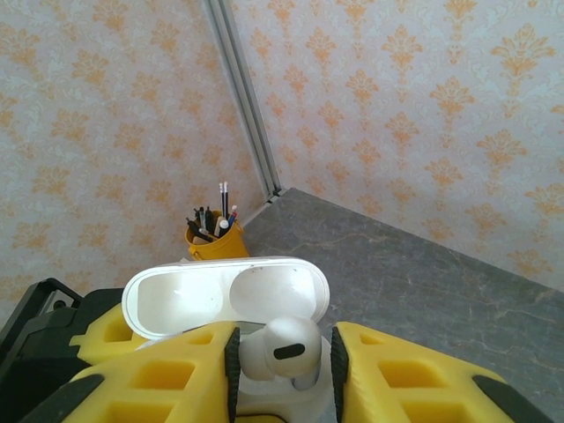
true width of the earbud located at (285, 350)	1.4cm
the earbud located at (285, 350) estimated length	2.1cm
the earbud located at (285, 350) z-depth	8.5cm
